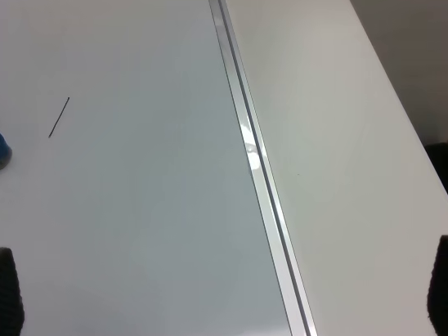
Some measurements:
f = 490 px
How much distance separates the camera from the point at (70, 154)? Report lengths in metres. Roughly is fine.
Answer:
The point at (70, 154) sits about 0.43 m away.
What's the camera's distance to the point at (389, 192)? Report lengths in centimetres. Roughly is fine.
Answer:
42 cm, roughly.
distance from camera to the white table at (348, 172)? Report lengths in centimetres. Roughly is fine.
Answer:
I'd say 43 cm.
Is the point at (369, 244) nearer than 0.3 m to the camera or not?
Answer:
no
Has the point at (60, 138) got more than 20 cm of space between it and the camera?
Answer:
yes
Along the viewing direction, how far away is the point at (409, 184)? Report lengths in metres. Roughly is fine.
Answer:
Estimated at 0.42 m.
